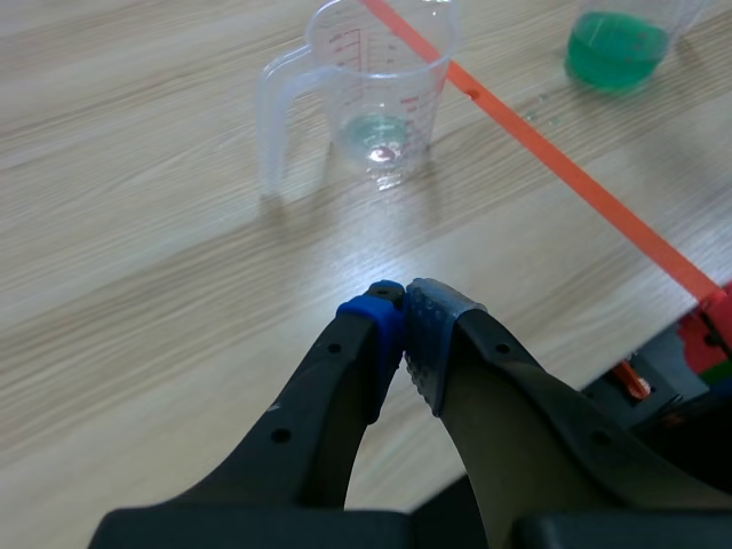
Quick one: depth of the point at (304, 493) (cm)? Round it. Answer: It's about 6 cm away.
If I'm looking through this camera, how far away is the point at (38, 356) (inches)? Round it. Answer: That's 10 in.
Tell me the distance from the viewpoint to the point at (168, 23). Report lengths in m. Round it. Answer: Estimated at 0.43 m.
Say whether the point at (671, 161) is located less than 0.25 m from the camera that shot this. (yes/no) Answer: No
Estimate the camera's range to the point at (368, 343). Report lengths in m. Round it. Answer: Close to 0.10 m.
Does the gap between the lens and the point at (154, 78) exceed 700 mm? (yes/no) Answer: No
